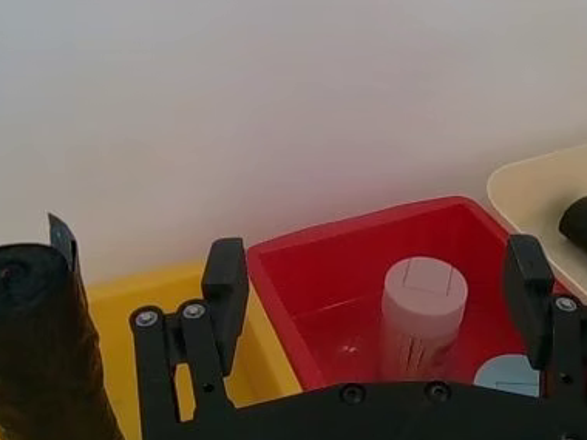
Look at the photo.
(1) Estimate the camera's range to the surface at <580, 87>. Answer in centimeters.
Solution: 48.5 cm
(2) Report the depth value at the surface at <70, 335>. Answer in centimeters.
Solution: 25.1 cm
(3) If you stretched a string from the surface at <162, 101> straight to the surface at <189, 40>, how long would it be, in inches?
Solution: 1.6 in
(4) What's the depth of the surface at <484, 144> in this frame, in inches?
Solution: 19.0 in
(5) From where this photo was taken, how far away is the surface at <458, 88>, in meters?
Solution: 0.443 m
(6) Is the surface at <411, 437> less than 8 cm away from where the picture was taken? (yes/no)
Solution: no
